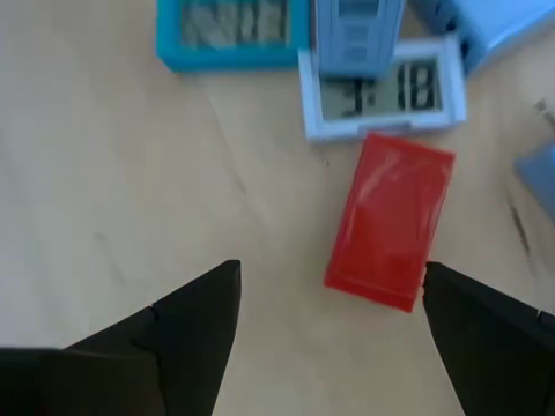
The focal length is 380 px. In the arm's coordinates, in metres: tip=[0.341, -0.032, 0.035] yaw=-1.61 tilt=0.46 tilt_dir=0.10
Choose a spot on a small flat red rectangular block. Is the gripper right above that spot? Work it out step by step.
Small flat red rectangular block: pixel (390, 222)
Spot straight below the gripper: (329, 272)
Gap right in the image: about 0.022 m
Gap up in the image: about 0.018 m
Image right, in the arm's axes = (cos(yaw), sin(yaw)) = (cos(-1.61), sin(-1.61)) = (-0.039, -0.999)
Image up, in the arm's axes = (-sin(yaw), cos(yaw)) = (0.999, -0.039)
Move = gap right * image right + gap up * image up = 0.022 * (-0.039, -0.999) + 0.018 * (0.999, -0.039) = (0.017, -0.023) m
Target = tip + move = (0.341, -0.032) + (0.017, -0.023) = (0.358, -0.055) m
Distance to move = sqrt(0.017^2 + (-0.023)^2) = 0.029 m
Lined up (within 0.02 m)? 0.029 >= 0.02, so no
